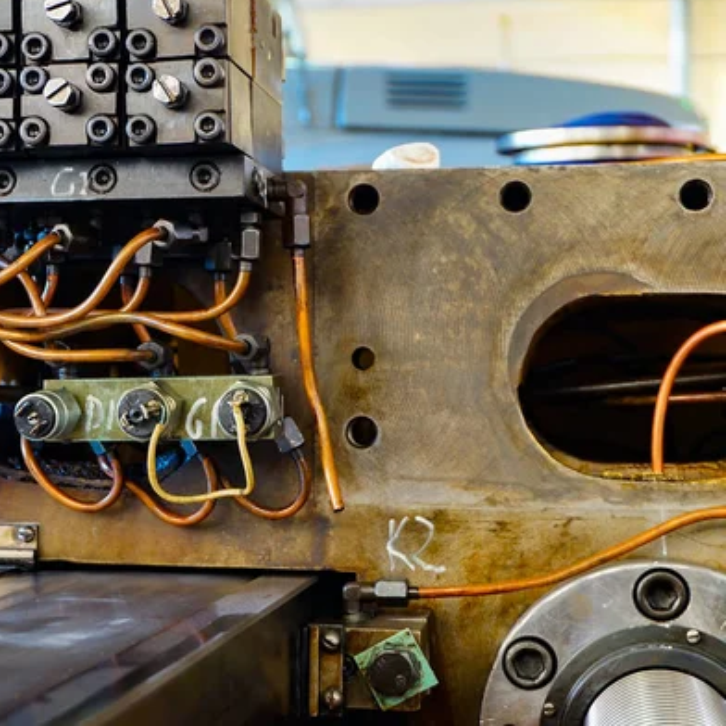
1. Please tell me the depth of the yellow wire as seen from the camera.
87.7 cm
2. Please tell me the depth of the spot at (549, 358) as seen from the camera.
106.5 cm
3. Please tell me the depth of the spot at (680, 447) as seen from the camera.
104.4 cm
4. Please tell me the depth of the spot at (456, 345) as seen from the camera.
91.9 cm
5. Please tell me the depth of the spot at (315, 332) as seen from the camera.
93.4 cm
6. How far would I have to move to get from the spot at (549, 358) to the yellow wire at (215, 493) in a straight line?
27.4 cm
